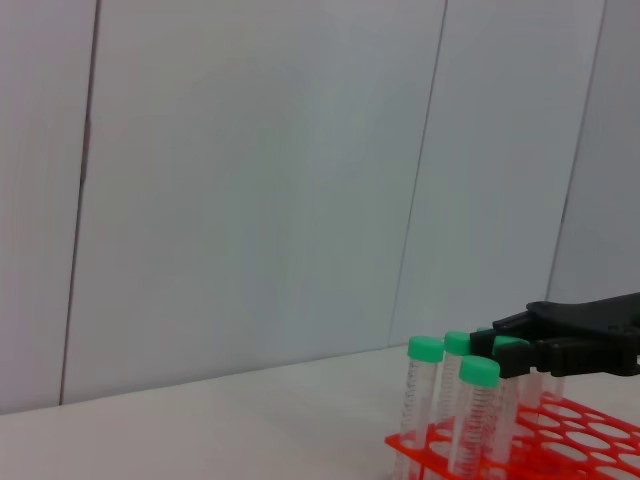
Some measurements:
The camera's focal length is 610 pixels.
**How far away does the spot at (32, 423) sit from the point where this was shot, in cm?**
42.5 cm

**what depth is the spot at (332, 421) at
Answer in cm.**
50.4 cm

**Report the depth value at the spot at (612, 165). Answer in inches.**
34.7 in

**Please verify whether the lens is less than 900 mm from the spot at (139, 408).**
yes

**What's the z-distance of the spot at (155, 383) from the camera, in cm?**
51.6 cm

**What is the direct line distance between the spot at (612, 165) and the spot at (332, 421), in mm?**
616 mm

